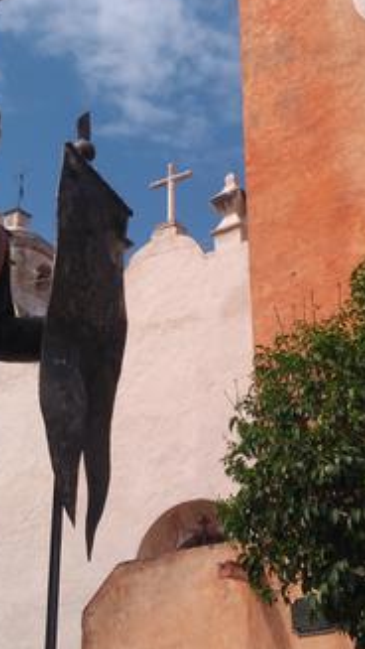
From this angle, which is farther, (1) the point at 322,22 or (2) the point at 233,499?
(1) the point at 322,22

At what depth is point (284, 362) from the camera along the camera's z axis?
1019 centimetres

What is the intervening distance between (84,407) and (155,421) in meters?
12.4

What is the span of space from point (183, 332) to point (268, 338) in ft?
12.2

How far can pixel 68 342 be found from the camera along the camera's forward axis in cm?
433

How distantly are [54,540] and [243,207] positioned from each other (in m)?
14.0

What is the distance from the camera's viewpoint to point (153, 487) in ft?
53.5

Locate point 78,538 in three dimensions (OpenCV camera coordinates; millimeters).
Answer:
(-1347, 2751, 16647)

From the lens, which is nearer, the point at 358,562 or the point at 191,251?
the point at 358,562

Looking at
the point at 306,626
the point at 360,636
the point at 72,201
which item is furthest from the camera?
the point at 306,626

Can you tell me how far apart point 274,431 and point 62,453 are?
19.0 ft

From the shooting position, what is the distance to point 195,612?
13.1 metres

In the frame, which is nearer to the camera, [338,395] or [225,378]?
[338,395]

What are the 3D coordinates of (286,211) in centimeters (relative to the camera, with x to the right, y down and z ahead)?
(116, -126, 1408)

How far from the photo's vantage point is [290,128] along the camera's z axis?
1445cm

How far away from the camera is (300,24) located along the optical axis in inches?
587

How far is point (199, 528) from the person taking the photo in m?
16.2

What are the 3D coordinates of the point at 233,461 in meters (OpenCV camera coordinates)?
(0.41, 1.10, 10.43)

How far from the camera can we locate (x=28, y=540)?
1710cm

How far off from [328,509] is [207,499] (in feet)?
22.6

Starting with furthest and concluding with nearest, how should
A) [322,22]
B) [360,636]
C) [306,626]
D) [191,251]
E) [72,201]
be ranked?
1. [191,251]
2. [322,22]
3. [306,626]
4. [360,636]
5. [72,201]

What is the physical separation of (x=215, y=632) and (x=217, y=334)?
16.0 ft

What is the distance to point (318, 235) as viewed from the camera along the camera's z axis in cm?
1371
